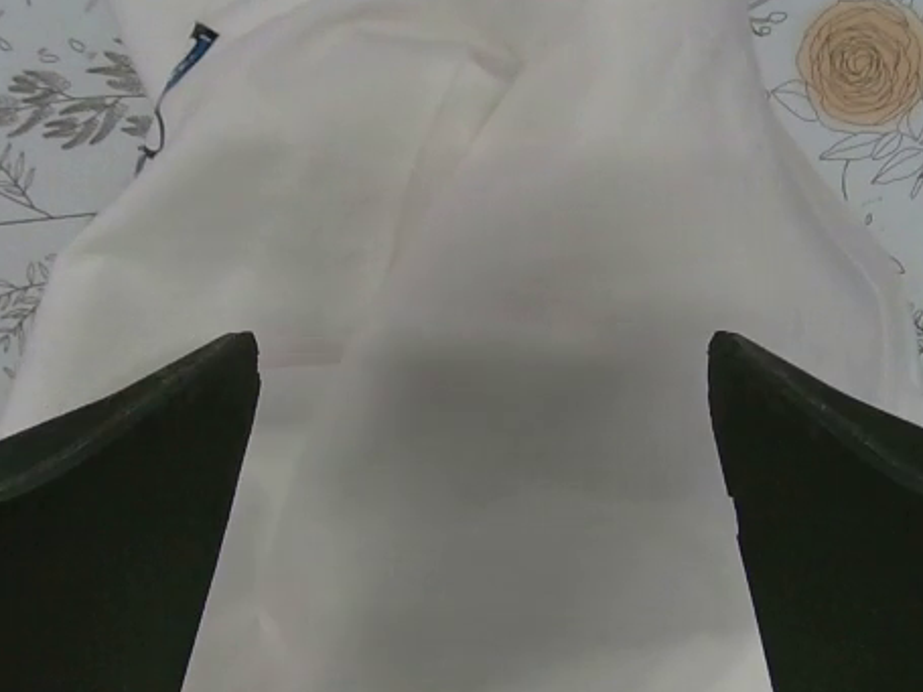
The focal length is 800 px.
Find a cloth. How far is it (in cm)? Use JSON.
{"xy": [512, 161], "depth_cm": 18.8}
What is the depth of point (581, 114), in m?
0.188
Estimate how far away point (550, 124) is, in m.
0.189
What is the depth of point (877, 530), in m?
0.084
